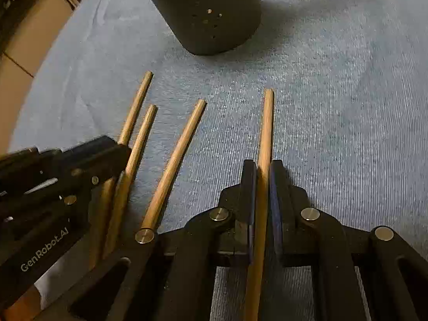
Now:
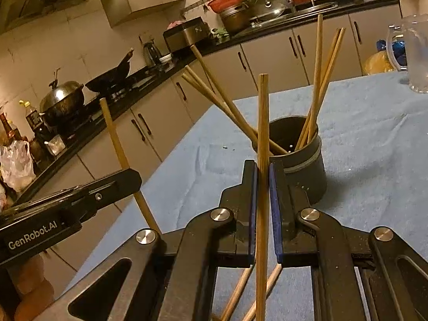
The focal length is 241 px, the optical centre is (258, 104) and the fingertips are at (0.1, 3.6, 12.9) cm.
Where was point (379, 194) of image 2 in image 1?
[354, 38]
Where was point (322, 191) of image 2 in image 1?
[256, 23]
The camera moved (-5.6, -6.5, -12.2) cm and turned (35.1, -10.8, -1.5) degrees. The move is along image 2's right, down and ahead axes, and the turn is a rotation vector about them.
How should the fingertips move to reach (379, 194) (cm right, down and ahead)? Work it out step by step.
Match in image 1: (354, 38)
Lens distortion: too large to triangulate
Depth ≈ 26.4 cm
Right of the camera ≈ 15.5 cm
Down from the camera ≈ 11.5 cm
From the fingertips = (right, down, depth) − fingertips = (15.5, 11.5, 26.4) − (0.1, 3.6, 12.9) = (15.4, 7.9, 13.5) cm
Is that point where the fingertips would close? no
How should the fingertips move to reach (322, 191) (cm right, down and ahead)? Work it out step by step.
Match in image 1: (256, 23)
Lens distortion: too large to triangulate
Depth ≈ 29.5 cm
Right of the camera ≈ 8.5 cm
Down from the camera ≈ 11.6 cm
From the fingertips = (right, down, depth) − fingertips = (8.5, 11.6, 29.5) − (0.1, 3.6, 12.9) = (8.4, 8.0, 16.6) cm
Is that point where the fingertips would close? no
